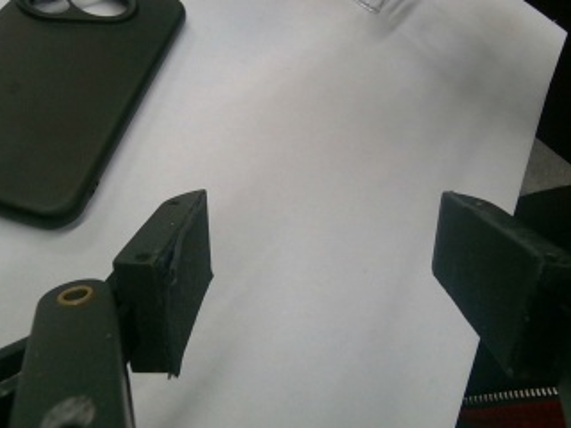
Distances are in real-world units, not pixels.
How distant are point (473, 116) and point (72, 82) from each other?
27.1 cm

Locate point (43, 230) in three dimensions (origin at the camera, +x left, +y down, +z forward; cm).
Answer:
(9.6, 0.7, 15.1)

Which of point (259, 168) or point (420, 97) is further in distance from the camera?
point (420, 97)

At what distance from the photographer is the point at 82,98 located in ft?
0.576

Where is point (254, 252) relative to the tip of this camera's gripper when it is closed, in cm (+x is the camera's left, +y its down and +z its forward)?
(2.4, 1.1, 6.5)

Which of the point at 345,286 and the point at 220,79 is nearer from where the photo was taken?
the point at 345,286

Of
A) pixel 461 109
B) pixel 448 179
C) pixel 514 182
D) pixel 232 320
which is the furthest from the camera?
pixel 461 109

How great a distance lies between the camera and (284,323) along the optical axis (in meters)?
0.166

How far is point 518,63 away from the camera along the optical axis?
0.367 metres

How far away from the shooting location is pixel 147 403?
0.444 feet

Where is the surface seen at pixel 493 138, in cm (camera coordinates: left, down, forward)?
(-15.6, -5.7, 29.0)

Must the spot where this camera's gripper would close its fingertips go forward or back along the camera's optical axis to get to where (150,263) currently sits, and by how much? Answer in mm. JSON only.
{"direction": "back", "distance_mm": 44}

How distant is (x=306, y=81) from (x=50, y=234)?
173 millimetres

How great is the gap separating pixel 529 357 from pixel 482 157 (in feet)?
0.750

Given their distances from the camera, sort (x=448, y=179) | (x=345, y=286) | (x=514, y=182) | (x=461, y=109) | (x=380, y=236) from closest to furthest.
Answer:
(x=345, y=286)
(x=380, y=236)
(x=448, y=179)
(x=514, y=182)
(x=461, y=109)

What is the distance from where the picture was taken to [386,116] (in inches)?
10.20

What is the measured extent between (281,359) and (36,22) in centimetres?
19.7

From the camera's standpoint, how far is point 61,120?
16.7 cm

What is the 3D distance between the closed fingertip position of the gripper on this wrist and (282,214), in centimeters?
8.1

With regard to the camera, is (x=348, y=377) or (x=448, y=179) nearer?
(x=348, y=377)

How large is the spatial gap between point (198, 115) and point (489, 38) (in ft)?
1.039

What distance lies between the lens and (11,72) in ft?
0.556

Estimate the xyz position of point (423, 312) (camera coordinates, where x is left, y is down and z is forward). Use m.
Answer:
(-0.069, 0.049, 0.192)

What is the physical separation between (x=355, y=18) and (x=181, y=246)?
290 mm

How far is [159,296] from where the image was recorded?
0.071m

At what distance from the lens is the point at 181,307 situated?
8.0 cm

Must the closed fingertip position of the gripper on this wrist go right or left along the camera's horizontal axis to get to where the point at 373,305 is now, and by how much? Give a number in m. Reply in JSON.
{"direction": "right", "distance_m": 0.032}
